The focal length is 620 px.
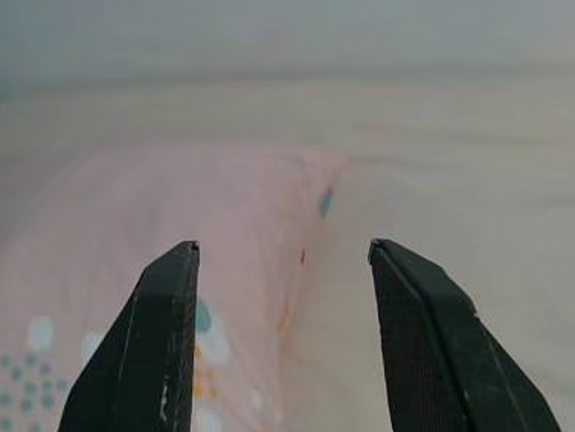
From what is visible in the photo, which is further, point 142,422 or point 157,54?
point 157,54

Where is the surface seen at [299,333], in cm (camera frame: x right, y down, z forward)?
(0.9, 10.2, 55.3)

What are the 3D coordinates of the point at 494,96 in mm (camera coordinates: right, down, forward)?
(291, -170, 897)

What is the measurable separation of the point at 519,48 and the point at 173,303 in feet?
3.208

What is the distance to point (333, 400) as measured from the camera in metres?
0.502

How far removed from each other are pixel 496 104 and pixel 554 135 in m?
0.090

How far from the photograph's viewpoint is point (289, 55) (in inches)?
35.90

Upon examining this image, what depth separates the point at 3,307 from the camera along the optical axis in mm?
369

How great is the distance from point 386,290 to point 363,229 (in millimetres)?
558

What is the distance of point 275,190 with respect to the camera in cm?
52.5

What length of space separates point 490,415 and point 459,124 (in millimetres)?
802

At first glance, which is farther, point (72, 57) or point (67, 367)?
point (72, 57)

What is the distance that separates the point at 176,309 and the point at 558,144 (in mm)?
823

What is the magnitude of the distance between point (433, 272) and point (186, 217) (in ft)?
1.225

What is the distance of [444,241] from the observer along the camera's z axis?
65.1cm

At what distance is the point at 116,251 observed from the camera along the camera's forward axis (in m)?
0.417

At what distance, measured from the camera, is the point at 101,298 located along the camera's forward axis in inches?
15.12

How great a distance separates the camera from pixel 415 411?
90 millimetres

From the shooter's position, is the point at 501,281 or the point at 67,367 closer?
the point at 67,367

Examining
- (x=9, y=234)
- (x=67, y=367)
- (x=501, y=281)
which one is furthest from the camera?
(x=501, y=281)

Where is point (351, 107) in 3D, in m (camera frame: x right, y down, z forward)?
(0.086, -0.151, 0.859)

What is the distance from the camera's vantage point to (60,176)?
494mm

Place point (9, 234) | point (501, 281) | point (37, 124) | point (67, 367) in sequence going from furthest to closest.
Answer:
point (37, 124)
point (501, 281)
point (9, 234)
point (67, 367)
